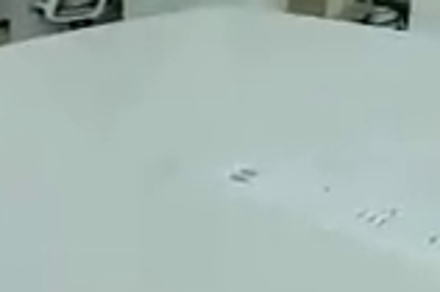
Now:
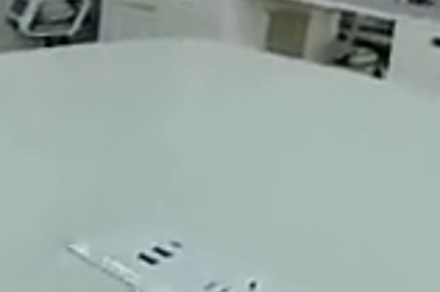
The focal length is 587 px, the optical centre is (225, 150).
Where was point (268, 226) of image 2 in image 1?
[326, 150]
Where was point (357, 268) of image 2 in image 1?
[404, 176]
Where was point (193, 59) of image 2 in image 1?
[231, 24]
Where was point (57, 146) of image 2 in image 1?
[131, 103]
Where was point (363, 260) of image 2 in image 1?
[408, 170]
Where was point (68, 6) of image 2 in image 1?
out of view
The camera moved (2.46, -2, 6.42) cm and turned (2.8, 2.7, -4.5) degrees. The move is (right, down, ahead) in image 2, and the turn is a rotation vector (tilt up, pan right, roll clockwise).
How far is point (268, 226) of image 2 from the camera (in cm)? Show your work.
Match in image 1: (326, 150)
Lens distortion: small
With the camera's turn undone = (326, 150) rotated by (-2.8, -2.7, 4.5) degrees = (296, 185)
Shift in y = 185 - 226 = -41 px
Pixels from centre = 185 - 150 = 35 px
Depth = (focal length * move down - pixels from centre * move ahead) / shift = (587 * (-2) - 35 * 6.42) / (-41) = (-1174 - 224.7) / (-41) = -1398.7 / (-41) = 34.1 cm
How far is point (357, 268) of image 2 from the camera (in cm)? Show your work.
Match in image 1: (404, 176)
Lens distortion: too large to triangulate
Depth ≈ 30.0 cm
